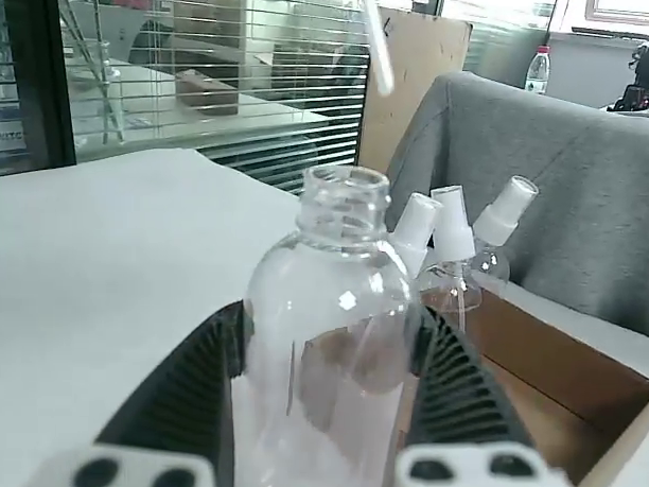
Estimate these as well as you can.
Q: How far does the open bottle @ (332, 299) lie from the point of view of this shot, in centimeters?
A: The estimated depth of the open bottle @ (332, 299) from the camera is 11.3 cm.
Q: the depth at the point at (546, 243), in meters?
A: In this image, the depth of the point at (546, 243) is roughly 0.459 m.
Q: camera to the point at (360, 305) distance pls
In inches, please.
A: Along the camera's viewing axis, the point at (360, 305) is 4.5 in out.
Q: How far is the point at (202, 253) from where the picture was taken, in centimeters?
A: The point at (202, 253) appears at a camera distance of 45.7 cm.
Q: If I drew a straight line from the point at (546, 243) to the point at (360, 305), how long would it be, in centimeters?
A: A string stretched from the point at (546, 243) to the point at (360, 305) would measure 40.3 cm.
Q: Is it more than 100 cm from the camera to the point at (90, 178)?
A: No.
